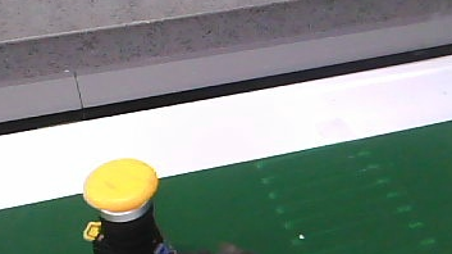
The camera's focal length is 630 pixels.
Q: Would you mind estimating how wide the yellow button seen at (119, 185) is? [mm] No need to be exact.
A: 36
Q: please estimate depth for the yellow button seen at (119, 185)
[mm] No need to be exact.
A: 310
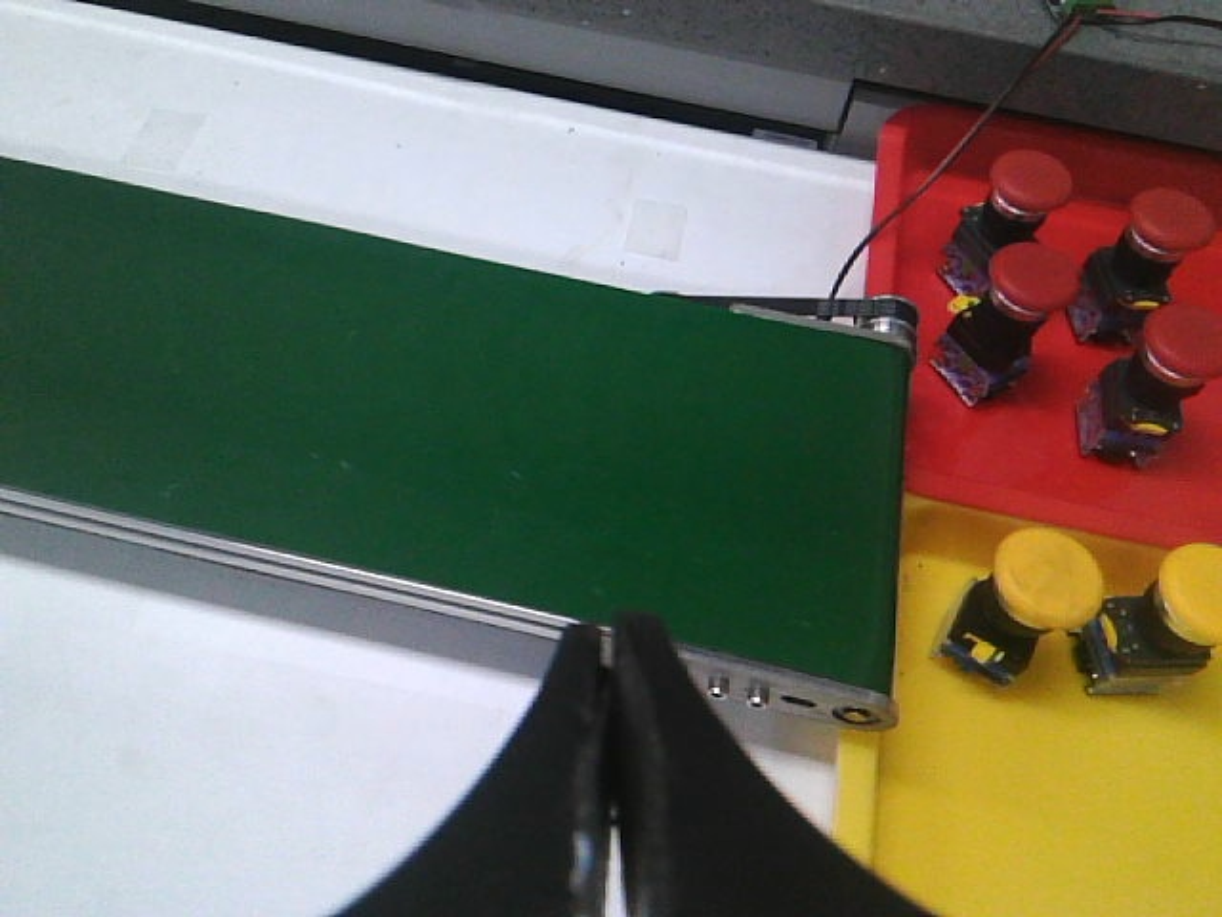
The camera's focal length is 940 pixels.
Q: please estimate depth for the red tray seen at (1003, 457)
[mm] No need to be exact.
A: 444
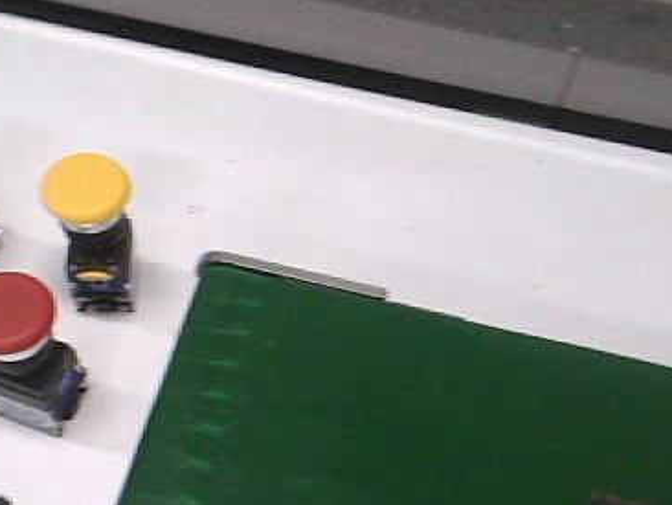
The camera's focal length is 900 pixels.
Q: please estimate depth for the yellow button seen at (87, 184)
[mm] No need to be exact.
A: 383
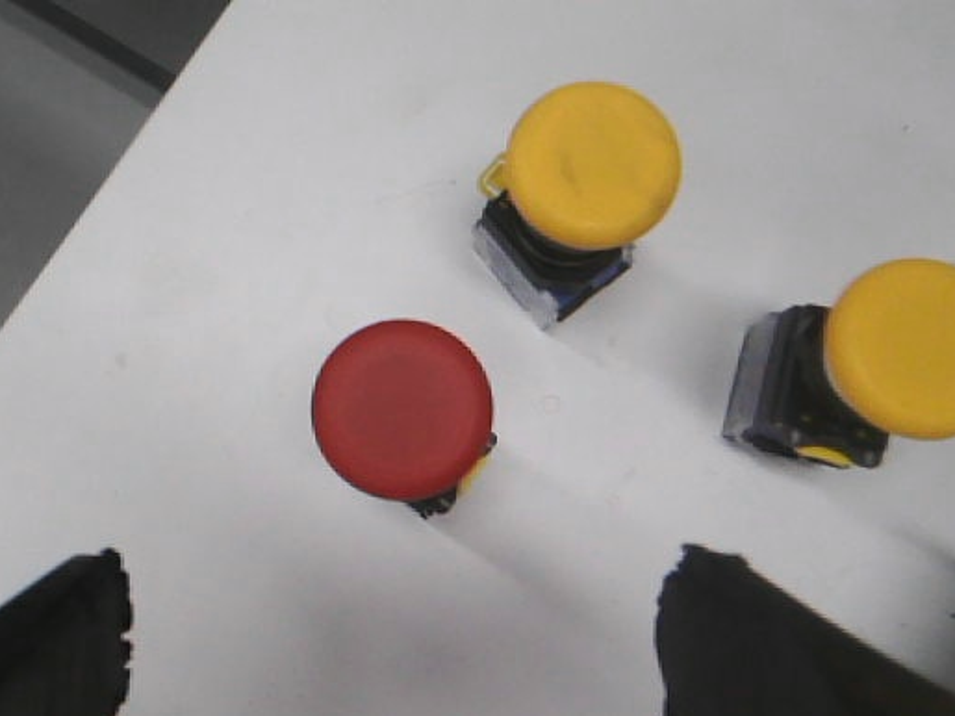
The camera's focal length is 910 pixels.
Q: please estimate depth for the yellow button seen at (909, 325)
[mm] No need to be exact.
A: 189
